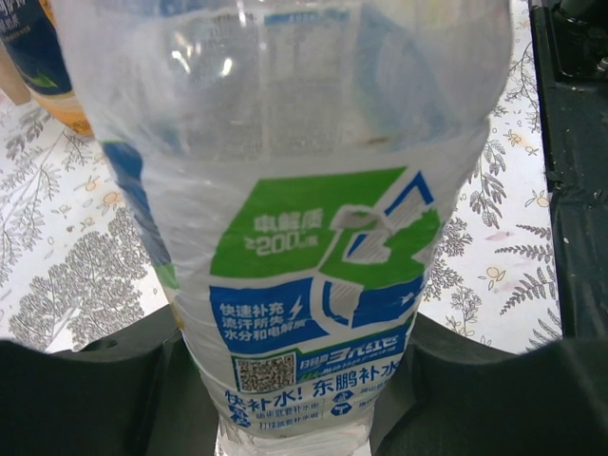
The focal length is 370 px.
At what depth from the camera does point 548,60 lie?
1.142 ft

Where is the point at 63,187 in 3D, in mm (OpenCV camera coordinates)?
(-193, -36, 306)

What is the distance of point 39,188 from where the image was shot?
307 millimetres

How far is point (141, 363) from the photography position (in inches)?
2.52

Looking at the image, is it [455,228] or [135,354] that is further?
[455,228]

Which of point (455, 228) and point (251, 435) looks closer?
point (251, 435)

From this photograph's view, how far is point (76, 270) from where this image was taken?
262mm

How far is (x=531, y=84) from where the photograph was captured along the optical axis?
0.332 m

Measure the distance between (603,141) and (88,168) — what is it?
42.3 cm

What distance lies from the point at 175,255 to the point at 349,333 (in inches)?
1.30

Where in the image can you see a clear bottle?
(304, 237)

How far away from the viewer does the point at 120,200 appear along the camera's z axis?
0.294 metres

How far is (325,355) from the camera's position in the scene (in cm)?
6.8

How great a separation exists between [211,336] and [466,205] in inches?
9.82

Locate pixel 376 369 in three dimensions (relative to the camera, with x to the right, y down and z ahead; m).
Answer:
(0.017, 0.028, 0.077)

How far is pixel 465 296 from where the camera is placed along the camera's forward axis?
0.230 meters

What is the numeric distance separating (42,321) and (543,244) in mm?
336

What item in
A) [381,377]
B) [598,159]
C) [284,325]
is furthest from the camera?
[598,159]
